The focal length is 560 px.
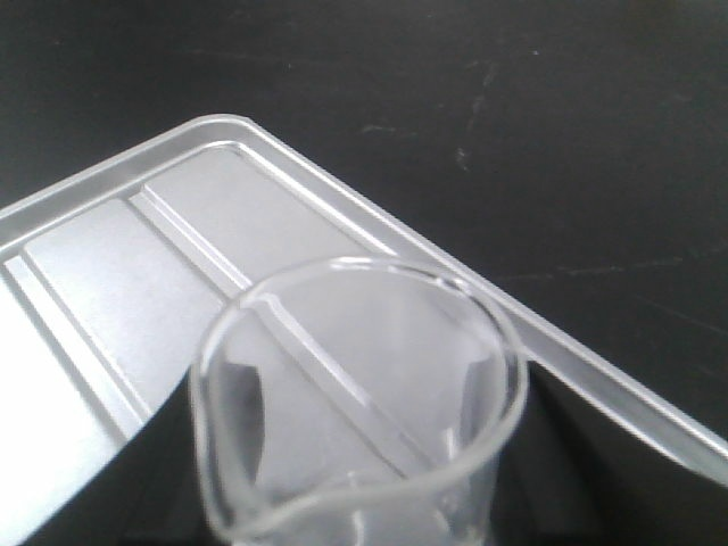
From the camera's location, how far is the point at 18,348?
16.1 centimetres

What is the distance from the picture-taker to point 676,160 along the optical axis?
0.778 feet

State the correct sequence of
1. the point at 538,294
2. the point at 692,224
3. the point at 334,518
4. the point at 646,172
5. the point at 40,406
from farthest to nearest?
the point at 646,172, the point at 692,224, the point at 538,294, the point at 40,406, the point at 334,518

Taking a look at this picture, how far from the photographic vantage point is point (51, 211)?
0.196 meters

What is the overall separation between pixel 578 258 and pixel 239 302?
0.116 meters

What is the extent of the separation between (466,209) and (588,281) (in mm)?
50

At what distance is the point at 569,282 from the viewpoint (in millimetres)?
189

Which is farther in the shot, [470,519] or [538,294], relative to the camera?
[538,294]

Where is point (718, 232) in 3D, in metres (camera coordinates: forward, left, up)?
(0.208, -0.130, 0.008)

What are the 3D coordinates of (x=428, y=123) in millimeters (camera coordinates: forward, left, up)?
(251, -29, 58)

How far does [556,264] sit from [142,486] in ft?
0.513

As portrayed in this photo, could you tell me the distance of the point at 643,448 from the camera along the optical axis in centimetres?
8.0

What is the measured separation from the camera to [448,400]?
0.549ft

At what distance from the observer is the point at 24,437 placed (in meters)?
0.143

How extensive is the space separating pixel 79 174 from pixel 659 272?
205 mm

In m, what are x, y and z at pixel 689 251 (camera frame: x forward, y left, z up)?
(0.201, -0.115, 0.001)

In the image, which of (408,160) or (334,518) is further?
(408,160)

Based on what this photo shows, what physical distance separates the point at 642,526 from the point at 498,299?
116 mm

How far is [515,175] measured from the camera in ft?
0.745

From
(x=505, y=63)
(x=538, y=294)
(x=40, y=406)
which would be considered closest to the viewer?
(x=40, y=406)

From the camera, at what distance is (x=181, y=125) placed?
227 millimetres

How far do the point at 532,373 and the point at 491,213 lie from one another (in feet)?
0.388
